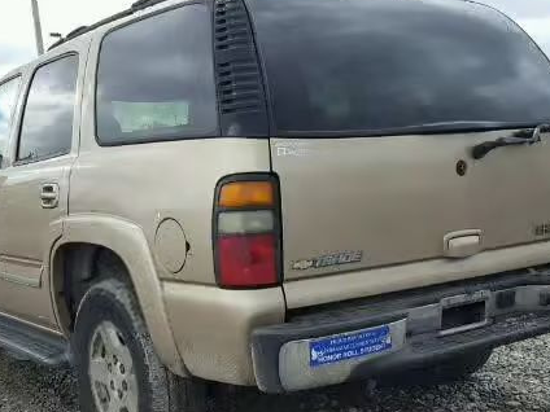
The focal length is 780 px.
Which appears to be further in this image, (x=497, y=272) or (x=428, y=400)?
(x=428, y=400)

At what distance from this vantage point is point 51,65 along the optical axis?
13.8 ft

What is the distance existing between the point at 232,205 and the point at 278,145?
0.87 feet

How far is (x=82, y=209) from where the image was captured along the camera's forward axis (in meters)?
3.43

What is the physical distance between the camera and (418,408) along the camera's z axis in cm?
389

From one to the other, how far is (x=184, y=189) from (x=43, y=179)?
1.28 metres

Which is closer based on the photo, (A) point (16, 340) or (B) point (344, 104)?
(B) point (344, 104)

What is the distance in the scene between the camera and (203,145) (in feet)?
9.30

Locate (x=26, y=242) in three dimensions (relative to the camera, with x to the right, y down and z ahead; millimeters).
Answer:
(-1277, 190, 3975)

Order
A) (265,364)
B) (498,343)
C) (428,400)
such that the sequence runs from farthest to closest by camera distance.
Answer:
(428,400) → (498,343) → (265,364)

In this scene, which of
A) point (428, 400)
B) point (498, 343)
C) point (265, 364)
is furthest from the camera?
point (428, 400)

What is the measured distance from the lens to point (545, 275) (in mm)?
3347

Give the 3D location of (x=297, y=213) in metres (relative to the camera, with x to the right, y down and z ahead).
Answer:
(0.08, 0.03, 2.74)

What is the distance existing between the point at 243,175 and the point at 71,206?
1.15 meters

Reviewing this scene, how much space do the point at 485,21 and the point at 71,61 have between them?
2028mm

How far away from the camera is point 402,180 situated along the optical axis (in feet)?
9.70

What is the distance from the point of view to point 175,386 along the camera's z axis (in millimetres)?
3079

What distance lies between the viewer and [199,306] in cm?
277

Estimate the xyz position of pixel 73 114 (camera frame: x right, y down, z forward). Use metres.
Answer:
(-0.97, -0.44, 3.76)

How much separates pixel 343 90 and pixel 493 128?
0.71 m

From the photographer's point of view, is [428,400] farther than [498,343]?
Yes

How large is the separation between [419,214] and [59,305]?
1.85 m

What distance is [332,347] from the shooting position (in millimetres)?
2683
